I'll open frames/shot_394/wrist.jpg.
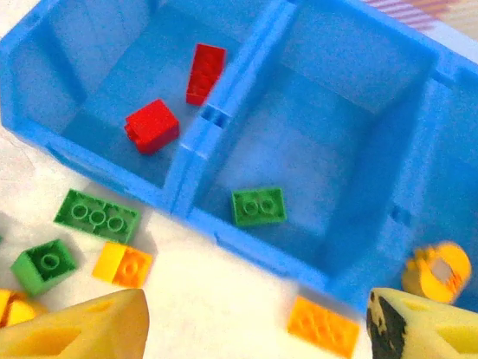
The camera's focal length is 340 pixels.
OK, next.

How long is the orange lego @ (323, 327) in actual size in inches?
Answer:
2.5 inches.
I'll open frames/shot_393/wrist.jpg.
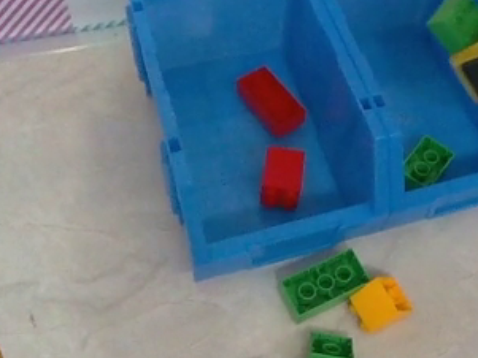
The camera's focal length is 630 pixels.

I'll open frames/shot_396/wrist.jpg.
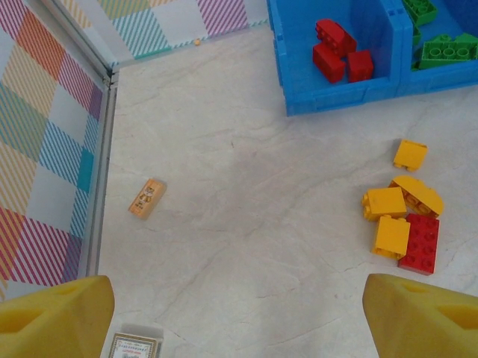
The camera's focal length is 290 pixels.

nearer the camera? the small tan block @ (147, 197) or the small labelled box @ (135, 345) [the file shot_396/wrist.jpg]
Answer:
The small labelled box.
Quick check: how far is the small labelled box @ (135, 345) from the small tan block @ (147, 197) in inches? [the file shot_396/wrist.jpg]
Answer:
7.8 inches.
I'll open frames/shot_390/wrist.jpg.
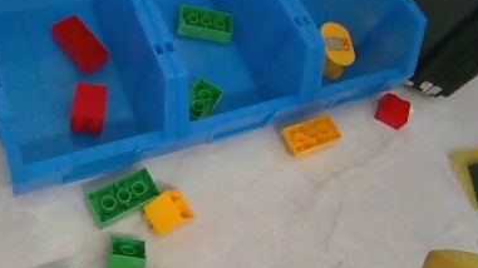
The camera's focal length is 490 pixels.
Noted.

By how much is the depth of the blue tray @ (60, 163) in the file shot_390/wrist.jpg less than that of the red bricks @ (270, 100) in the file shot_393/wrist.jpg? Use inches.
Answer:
5.4 inches.
